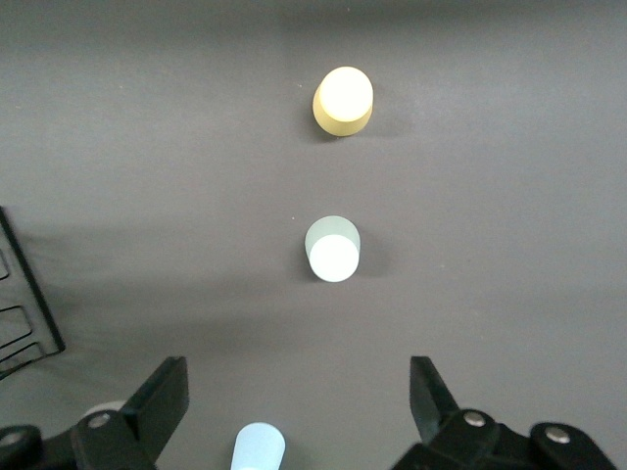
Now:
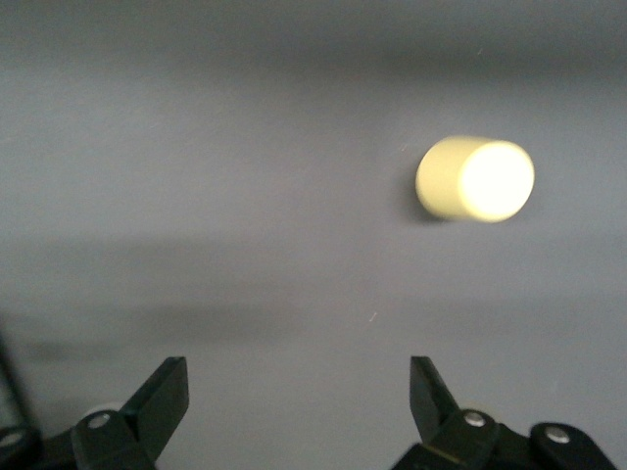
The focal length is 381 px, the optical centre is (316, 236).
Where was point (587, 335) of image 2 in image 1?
[463, 220]
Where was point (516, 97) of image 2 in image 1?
[380, 39]
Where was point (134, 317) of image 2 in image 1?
[121, 231]
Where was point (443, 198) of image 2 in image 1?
[320, 113]
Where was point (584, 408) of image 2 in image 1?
[470, 280]
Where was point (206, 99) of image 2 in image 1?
[156, 64]
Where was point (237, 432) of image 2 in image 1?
[204, 315]
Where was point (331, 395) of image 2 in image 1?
[271, 281]
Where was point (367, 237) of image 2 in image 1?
[283, 155]
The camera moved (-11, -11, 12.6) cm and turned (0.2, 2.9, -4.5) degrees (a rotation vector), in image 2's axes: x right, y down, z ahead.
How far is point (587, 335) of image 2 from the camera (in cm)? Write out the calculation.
In image 1: (463, 220)
Lens distortion: small
Corrected for the turn = (463, 220) rotated by (-0.2, -2.9, 4.5) degrees = (442, 232)
Shift in x = 442 − 587 = -145 px
Pixels from centre = 442 − 316 = 126 px
Depth = (focal length × move right − pixels from centre × move ahead) / shift = (381 × (-11) − 126 × 12.6) / (-145) = (-4191 − 1587.6) / (-145) = -5778.6 / (-145) = 39.9 cm
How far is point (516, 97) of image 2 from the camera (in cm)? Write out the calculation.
In image 1: (380, 39)
Lens distortion: small
Corrected for the turn = (380, 39) rotated by (-0.2, -2.9, 4.5) degrees = (375, 47)
Shift in x = 375 − 516 = -141 px
Pixels from centre = 375 − 316 = 59 px
Depth = (focal length × move right − pixels from centre × move ahead) / shift = (381 × (-11) − 59 × 12.6) / (-141) = (-4191 − 743.4) / (-141) = -4934.4 / (-141) = 35.0 cm
